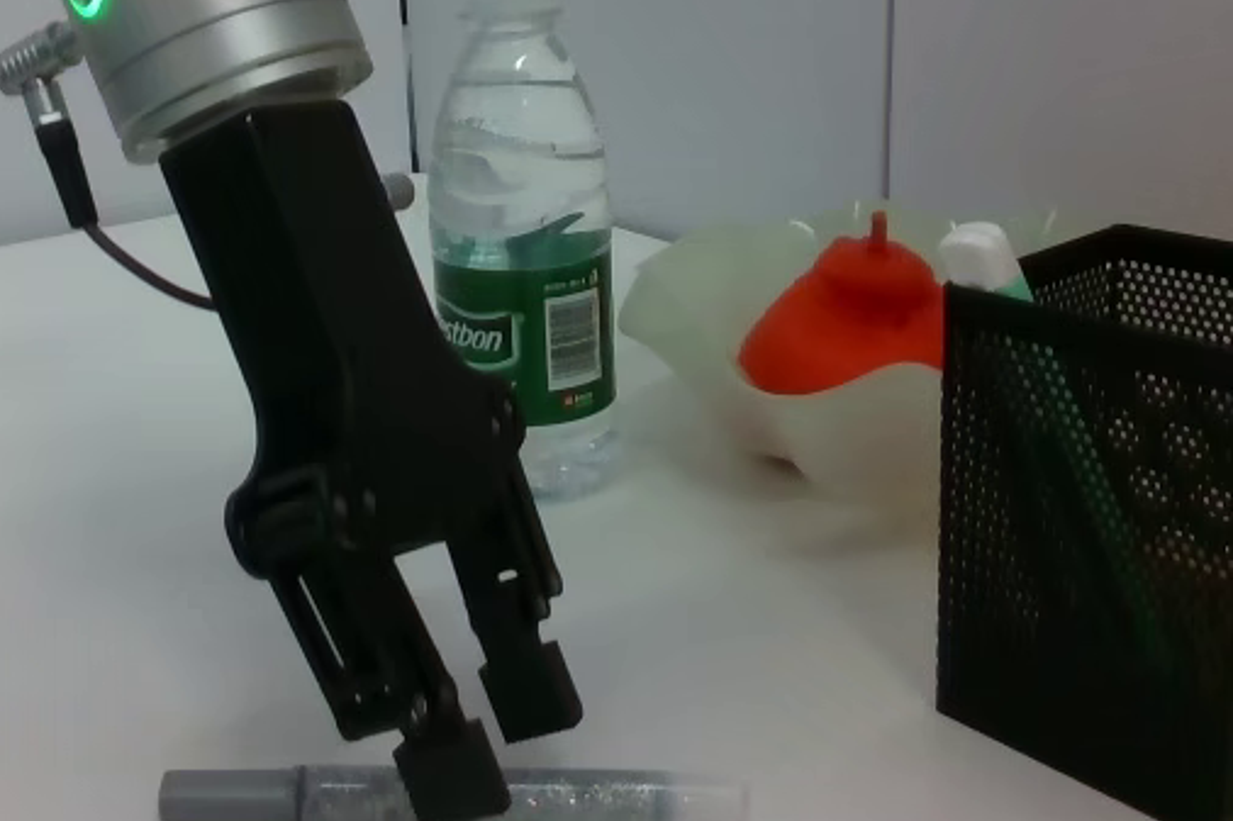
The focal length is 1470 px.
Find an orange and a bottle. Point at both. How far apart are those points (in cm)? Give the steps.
Orange: pixel (841, 322), depth: about 48.9 cm
Bottle: pixel (512, 242), depth: about 46.0 cm
Offset across the image: about 11.3 cm
Depth offset = 48.9 - 46.0 = 2.9 cm
Straight-line distance = sqrt(offset across the image^2 + depth offset^2) = sqrt(11.3^2 + 2.9^2) = 11.7 cm
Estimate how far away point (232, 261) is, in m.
0.279
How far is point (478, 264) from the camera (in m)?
0.465
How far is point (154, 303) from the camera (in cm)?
73.9
